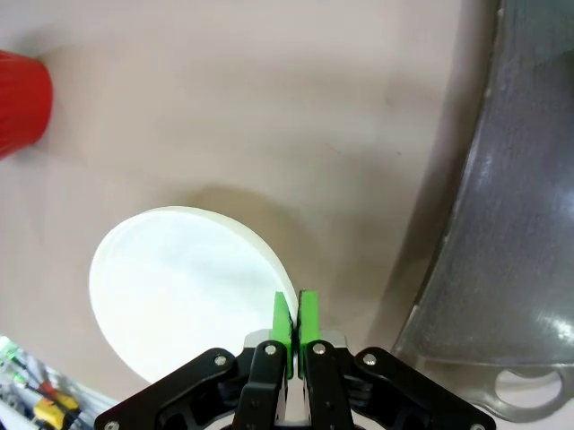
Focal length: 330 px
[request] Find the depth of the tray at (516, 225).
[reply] The tray at (516, 225) appears at a camera distance of 6.1 in.
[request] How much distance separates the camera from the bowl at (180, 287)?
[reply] The camera depth at the bowl at (180, 287) is 6.3 in.
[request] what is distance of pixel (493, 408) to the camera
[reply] The camera sees pixel (493, 408) at a depth of 6.8 in.
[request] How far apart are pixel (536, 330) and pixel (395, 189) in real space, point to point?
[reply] Pixel (395, 189) lies at a distance from pixel (536, 330) of about 6.1 in.
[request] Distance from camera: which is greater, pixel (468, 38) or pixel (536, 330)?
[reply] Comparing pixel (468, 38) with pixel (536, 330), the object at greater depth is pixel (536, 330).
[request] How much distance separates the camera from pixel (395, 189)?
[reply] The camera depth at pixel (395, 189) is 6.3 in.
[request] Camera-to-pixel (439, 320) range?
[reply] In this image, the depth of pixel (439, 320) is roughly 7.1 in.
